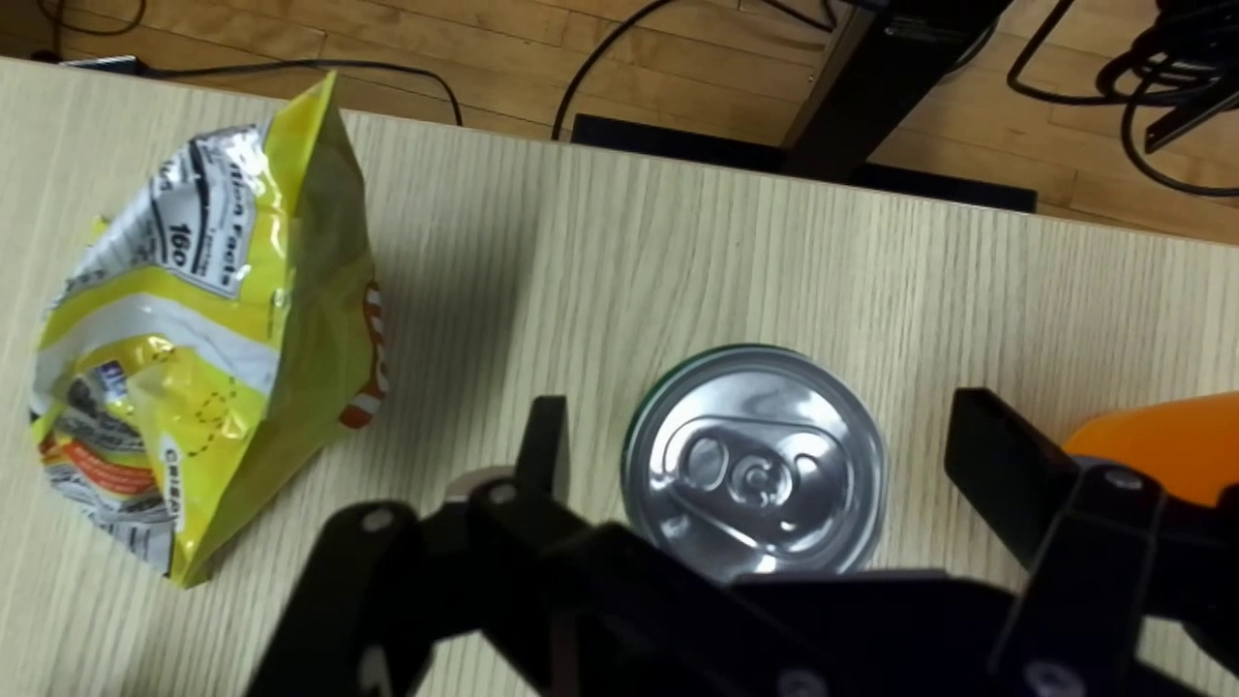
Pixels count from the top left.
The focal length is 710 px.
<question>Not the length, the width: how wide is the yellow chip bag at (213, 338)? Report lengths in centimeters. Round it. Number only.</question>
<answer>8</answer>
<question>nearer the camera? the yellow chip bag at (213, 338) or the silver can lid at (754, 466)</question>
<answer>silver can lid</answer>
<question>How long do you think the yellow chip bag at (213, 338) is? Report lengths in centimeters. Round it. Number only.</question>
<answer>12</answer>
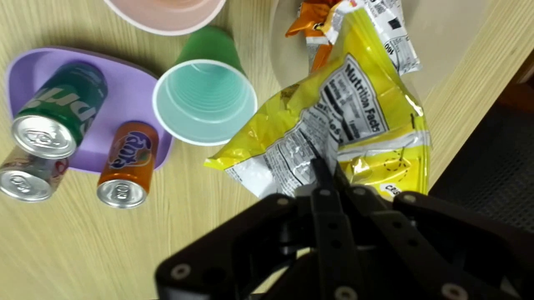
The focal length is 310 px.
<question>Not the length, the width: how wide is the orange Fanta can at (132, 153)? Report lengths in centimeters. Round it. Number only.</question>
<answer>5</answer>
<question>nearer the camera? the bowl at (450, 54) or the bag at (362, 100)</question>
<answer>bag</answer>
<question>How long do you think the orange Fanta can at (132, 153) is? Report lengths in centimeters. Round it. Number only.</question>
<answer>12</answer>
